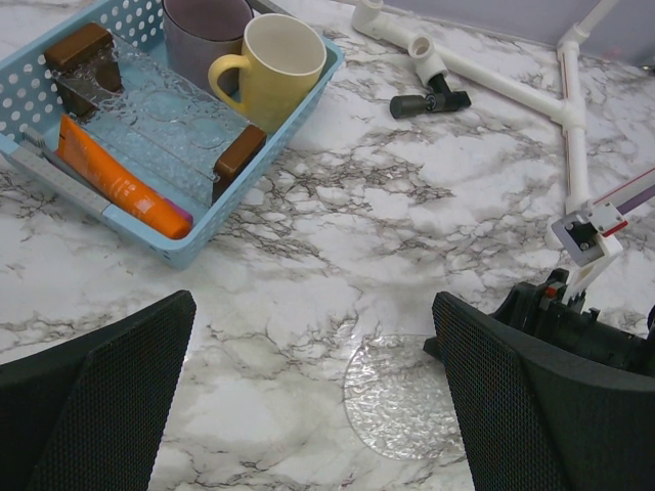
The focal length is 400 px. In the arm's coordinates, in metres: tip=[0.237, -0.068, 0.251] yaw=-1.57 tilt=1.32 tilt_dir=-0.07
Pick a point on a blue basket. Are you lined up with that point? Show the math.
Blue basket: at (31, 101)
Going straight down, the gripper lands at: (245, 380)
Offset right in the picture: about -0.217 m
Offset up in the picture: about 0.226 m
Picture right, in the arm's axes = (cos(yaw), sin(yaw)) = (cos(-1.57), sin(-1.57)) = (0.001, -1.000)
Picture up, in the arm's axes = (-sin(yaw), cos(yaw)) = (1.000, 0.001)
Move = offset right * picture right + offset up * picture up = -0.217 * (0.001, -1.000) + 0.226 * (1.000, 0.001) = (0.226, 0.217) m
Goal = tip + move = (0.237, -0.068) + (0.226, 0.217) = (0.463, 0.149) m
Distance to move = sqrt(0.226^2 + 0.217^2) = 0.313 m
Lined up (within 0.02 m)? 0.313 >= 0.02, so no
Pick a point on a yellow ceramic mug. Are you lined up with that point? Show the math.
Yellow ceramic mug: at (280, 61)
Going straight down, the gripper lands at: (245, 380)
Offset right in the picture: about -0.002 m
Offset up in the picture: about 0.296 m
Picture right, in the arm's axes = (cos(yaw), sin(yaw)) = (cos(-1.57), sin(-1.57)) = (0.001, -1.000)
Picture up, in the arm's axes = (-sin(yaw), cos(yaw)) = (1.000, 0.001)
Move = offset right * picture right + offset up * picture up = -0.002 * (0.001, -1.000) + 0.296 * (1.000, 0.001) = (0.296, 0.002) m
Goal = tip + move = (0.237, -0.068) + (0.296, 0.002) = (0.533, -0.066) m
Distance to move = sqrt(0.296^2 + 0.002^2) = 0.296 m
Lined up (within 0.02 m)? 0.296 >= 0.02, so no
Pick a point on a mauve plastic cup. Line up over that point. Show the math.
Mauve plastic cup: at (203, 30)
Going straight down, the gripper lands at: (245, 380)
Offset right in the picture: about -0.080 m
Offset up in the picture: about 0.316 m
Picture right, in the arm's axes = (cos(yaw), sin(yaw)) = (cos(-1.57), sin(-1.57)) = (0.001, -1.000)
Picture up, in the arm's axes = (-sin(yaw), cos(yaw)) = (1.000, 0.001)
Move = offset right * picture right + offset up * picture up = -0.080 * (0.001, -1.000) + 0.316 * (1.000, 0.001) = (0.316, 0.080) m
Goal = tip + move = (0.237, -0.068) + (0.316, 0.080) = (0.553, 0.012) m
Distance to move = sqrt(0.316^2 + 0.080^2) = 0.326 m
Already lined up (within 0.02 m)? 0.326 >= 0.02, so no
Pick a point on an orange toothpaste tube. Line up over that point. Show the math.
Orange toothpaste tube: at (83, 153)
Going straight down, the gripper lands at: (245, 380)
Offset right in the picture: about -0.160 m
Offset up in the picture: about 0.174 m
Picture right, in the arm's axes = (cos(yaw), sin(yaw)) = (cos(-1.57), sin(-1.57)) = (0.001, -1.000)
Picture up, in the arm's axes = (-sin(yaw), cos(yaw)) = (1.000, 0.001)
Move = offset right * picture right + offset up * picture up = -0.160 * (0.001, -1.000) + 0.174 * (1.000, 0.001) = (0.174, 0.160) m
Goal = tip + move = (0.237, -0.068) + (0.174, 0.160) = (0.411, 0.092) m
Distance to move = sqrt(0.174^2 + 0.160^2) = 0.236 m
Already lined up (within 0.02 m)? 0.236 >= 0.02, so no
